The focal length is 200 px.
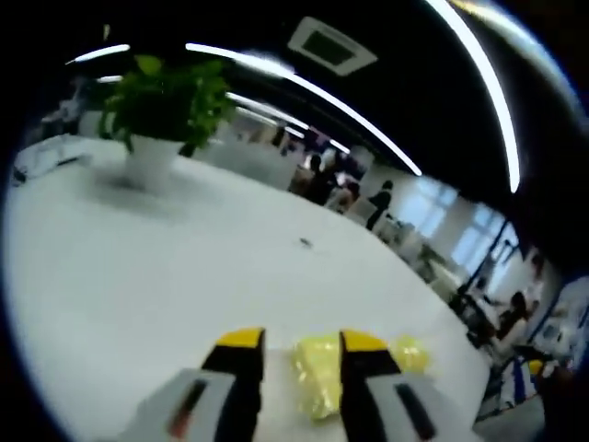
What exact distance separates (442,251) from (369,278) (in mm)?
4341

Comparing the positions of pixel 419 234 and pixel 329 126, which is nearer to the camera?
pixel 419 234

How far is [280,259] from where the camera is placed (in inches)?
14.89

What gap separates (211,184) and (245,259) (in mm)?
388

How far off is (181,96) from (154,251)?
31.6cm

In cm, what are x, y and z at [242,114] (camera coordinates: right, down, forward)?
(-165.6, -348.3, 432.6)

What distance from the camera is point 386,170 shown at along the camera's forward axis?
5.417 metres

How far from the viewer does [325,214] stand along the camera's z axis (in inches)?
39.08

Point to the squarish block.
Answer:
(316, 373)

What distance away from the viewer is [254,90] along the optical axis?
13.318 feet

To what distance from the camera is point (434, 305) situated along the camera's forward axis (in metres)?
0.576

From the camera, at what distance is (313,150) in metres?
3.083

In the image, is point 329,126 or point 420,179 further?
point 329,126

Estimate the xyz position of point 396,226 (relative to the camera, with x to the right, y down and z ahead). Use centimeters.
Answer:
(194.8, -28.0, 366.8)

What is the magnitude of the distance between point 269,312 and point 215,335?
0.084 m

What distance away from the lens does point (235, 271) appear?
0.279 metres

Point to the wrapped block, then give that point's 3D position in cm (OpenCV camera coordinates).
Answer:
[409,354], at (16.0, 16.8, 21.7)

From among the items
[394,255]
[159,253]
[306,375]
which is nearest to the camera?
[306,375]

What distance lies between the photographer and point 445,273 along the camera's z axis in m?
1.631
